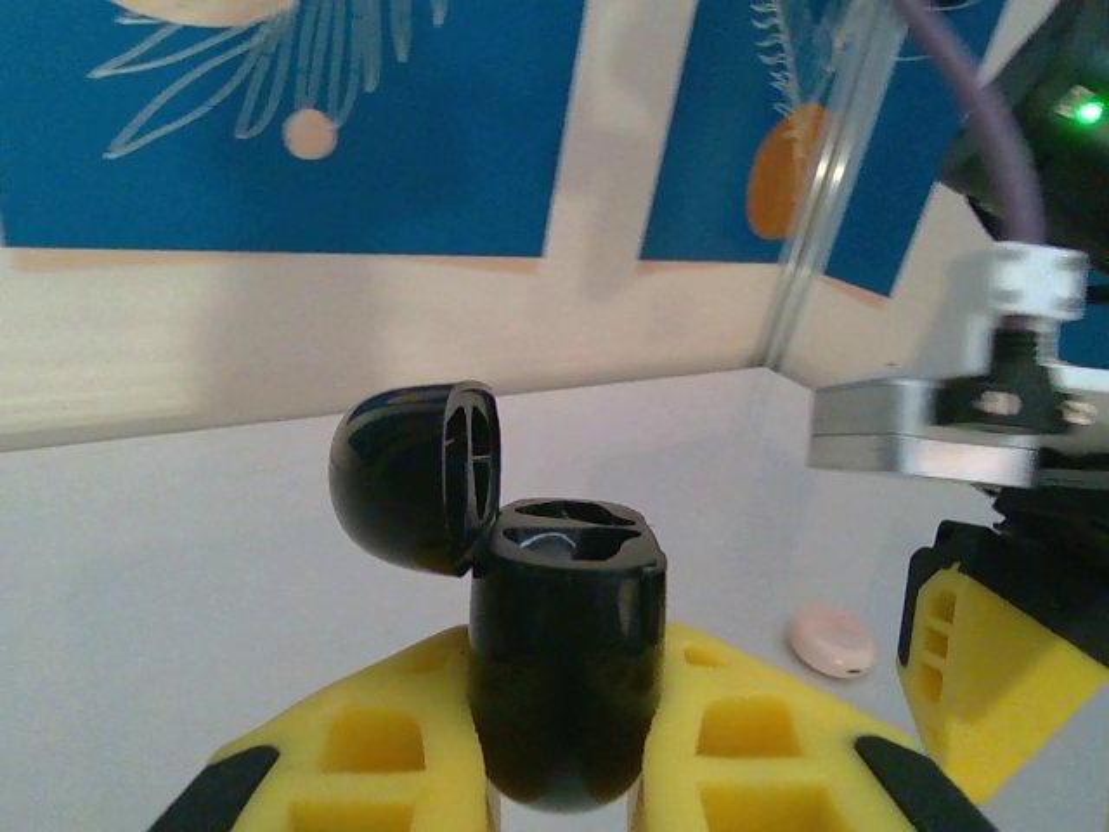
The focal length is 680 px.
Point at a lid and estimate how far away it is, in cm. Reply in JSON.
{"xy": [413, 475], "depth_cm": 7.0}
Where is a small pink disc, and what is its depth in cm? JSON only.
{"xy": [829, 640], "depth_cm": 39.0}
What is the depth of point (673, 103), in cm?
67.4
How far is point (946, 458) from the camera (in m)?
0.152
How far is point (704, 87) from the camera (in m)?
0.688
